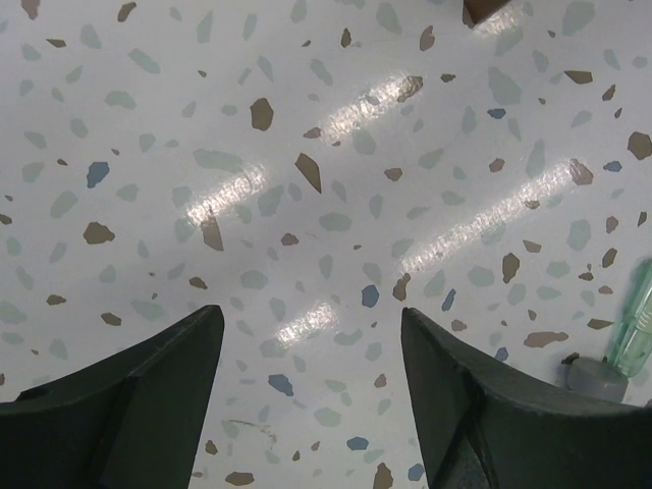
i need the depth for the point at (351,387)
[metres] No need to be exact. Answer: 0.28 m
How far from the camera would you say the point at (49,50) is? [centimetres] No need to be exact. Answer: 23 cm
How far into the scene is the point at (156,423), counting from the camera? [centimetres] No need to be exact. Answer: 9 cm
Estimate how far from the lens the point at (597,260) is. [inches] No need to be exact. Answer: 10 in
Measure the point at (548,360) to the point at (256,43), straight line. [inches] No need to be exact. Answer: 11 in
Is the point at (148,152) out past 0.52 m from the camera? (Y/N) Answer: N
